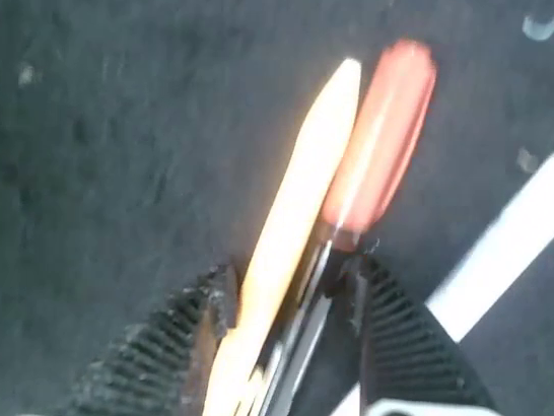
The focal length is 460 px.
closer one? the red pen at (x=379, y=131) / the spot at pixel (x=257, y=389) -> the red pen at (x=379, y=131)
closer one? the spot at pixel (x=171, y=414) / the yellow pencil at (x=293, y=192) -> the spot at pixel (x=171, y=414)
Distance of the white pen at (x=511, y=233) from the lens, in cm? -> approx. 11.9 cm
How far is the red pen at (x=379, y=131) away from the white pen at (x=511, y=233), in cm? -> approx. 4.6 cm
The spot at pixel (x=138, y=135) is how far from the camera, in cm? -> approx. 10.9 cm
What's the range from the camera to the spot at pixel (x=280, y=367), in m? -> approx. 0.128 m
